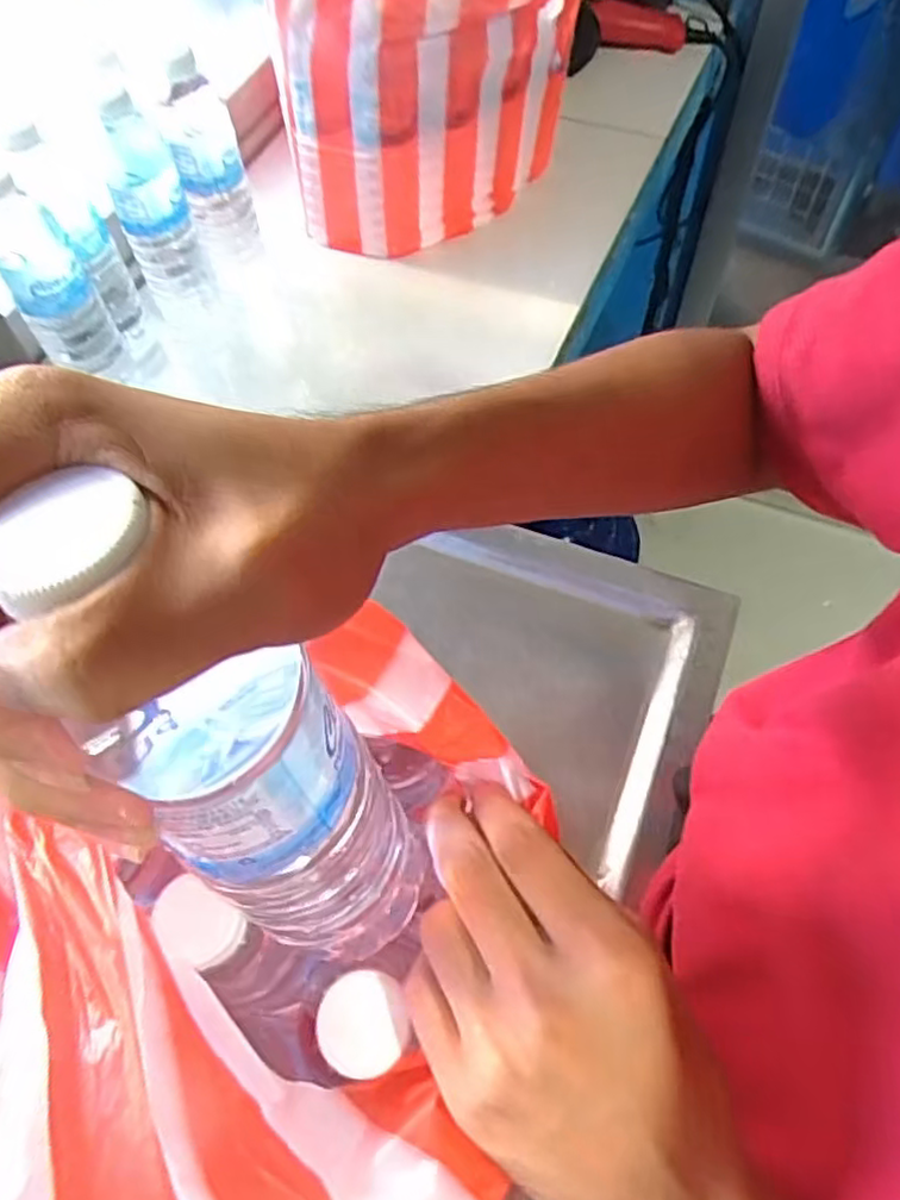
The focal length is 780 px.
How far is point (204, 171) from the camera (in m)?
0.673
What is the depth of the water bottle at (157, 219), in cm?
68.0
